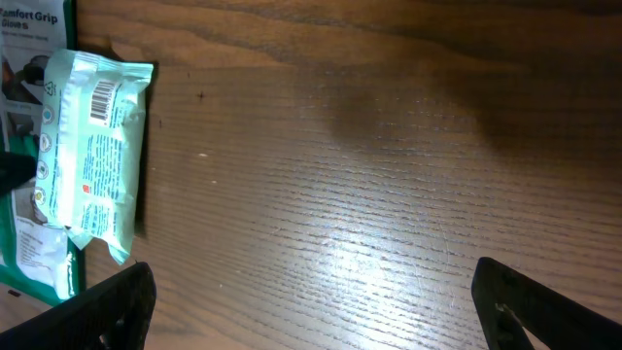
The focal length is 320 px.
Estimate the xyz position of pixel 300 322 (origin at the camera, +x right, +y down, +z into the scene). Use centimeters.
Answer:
(-0.4, 8.8, 18.6)

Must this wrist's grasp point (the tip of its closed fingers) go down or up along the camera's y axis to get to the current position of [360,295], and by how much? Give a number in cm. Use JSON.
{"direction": "down", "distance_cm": 3.0}

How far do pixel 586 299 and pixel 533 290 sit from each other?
0.298 ft

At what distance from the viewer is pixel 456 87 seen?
135 mm

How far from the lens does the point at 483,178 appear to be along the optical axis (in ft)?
0.448

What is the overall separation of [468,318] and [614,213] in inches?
2.90

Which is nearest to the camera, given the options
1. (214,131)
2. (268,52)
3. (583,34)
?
(583,34)

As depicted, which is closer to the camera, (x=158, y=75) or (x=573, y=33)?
(x=573, y=33)

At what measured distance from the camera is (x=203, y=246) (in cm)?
20.6

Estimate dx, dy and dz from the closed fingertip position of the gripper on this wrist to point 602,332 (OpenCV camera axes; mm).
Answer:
(54, -6, -38)

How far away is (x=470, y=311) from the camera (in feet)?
0.486

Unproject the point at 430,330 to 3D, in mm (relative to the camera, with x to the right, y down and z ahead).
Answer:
(61, 79, 157)

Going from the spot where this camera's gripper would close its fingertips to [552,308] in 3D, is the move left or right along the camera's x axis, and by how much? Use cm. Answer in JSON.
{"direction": "right", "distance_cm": 5.1}

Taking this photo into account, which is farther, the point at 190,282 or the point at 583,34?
the point at 190,282

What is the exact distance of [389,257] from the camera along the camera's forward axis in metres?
0.159

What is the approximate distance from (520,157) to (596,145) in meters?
0.025

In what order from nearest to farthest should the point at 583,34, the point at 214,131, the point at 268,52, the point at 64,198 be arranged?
the point at 583,34 < the point at 268,52 < the point at 214,131 < the point at 64,198

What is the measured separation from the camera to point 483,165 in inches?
5.35

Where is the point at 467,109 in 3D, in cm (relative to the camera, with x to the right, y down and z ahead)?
(6.8, -2.8, 13.4)

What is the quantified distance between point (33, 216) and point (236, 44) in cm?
22.5

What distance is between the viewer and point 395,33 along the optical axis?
0.140 metres

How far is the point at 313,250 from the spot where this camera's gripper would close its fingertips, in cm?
8.1

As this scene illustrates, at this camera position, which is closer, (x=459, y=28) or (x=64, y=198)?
(x=459, y=28)

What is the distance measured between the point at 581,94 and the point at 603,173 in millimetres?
32

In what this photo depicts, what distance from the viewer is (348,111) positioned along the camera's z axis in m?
0.154

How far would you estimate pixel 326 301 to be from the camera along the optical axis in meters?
0.177

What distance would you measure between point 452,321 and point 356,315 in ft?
0.159
